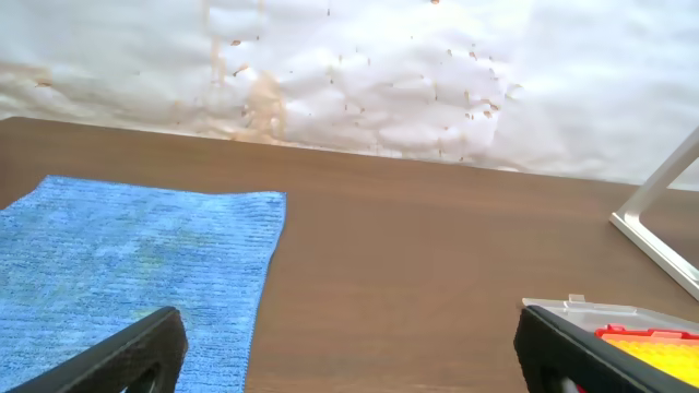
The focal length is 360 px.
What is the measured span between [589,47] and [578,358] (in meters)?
0.638

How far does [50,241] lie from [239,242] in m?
0.182

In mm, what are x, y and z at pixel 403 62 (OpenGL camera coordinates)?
(97, 212, -554)

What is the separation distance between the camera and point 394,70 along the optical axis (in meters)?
0.559

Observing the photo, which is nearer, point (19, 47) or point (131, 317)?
point (131, 317)

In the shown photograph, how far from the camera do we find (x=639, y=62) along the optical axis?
0.552 meters

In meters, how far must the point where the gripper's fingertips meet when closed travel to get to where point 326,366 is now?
0.198

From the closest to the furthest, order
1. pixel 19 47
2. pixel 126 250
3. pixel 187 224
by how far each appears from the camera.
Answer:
pixel 126 250 < pixel 187 224 < pixel 19 47

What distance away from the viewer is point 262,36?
21.17 inches

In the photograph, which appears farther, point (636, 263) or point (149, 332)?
point (636, 263)

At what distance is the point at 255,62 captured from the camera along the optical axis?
0.555 metres

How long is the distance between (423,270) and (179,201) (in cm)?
29.9

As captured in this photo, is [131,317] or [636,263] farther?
[636,263]

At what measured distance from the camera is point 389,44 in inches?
21.32

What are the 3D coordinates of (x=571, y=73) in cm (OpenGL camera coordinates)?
(36.7, 19.8, -56.0)

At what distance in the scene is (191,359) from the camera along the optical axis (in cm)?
26.1

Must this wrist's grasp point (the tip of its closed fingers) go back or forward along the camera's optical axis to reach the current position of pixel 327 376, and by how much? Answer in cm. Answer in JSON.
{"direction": "forward", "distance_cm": 16.7}

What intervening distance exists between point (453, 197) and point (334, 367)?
0.331 metres

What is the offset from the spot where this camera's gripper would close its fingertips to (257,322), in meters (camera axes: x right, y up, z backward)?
(-0.071, -0.069, -0.200)

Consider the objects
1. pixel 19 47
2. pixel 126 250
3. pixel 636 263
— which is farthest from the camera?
pixel 19 47

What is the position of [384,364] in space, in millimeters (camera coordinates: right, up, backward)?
(34, -131, -278)

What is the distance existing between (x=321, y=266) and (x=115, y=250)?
20.5cm

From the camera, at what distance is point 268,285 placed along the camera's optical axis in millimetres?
333

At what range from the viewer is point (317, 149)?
0.619 metres

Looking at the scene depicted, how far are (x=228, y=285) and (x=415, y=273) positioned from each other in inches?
7.38

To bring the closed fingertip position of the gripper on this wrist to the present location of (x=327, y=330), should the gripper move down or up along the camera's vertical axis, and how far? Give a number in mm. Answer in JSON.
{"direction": "down", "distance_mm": 76}

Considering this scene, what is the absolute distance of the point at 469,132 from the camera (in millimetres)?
605
